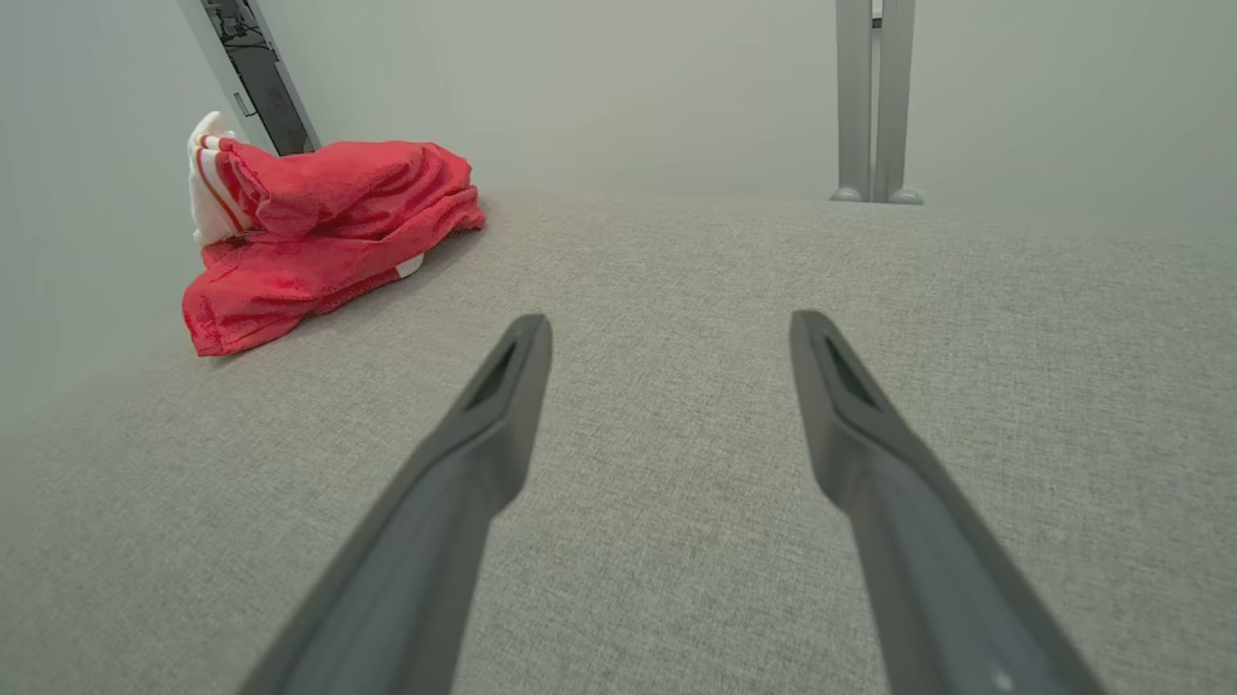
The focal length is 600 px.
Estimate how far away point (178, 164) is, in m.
0.797
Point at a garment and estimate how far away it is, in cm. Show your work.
Pixel: (328, 231)
Edge pixels: (193, 233), (438, 244)
Size in the image = √((438 - 193)² + (244 - 233)²) = 245 px
Real size ≈ 17.1 cm
Depth = focal length × real size / size in the image = 600 × 17.1 / 245 = 41.9 cm
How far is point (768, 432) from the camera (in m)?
0.247
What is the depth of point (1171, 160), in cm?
57.6
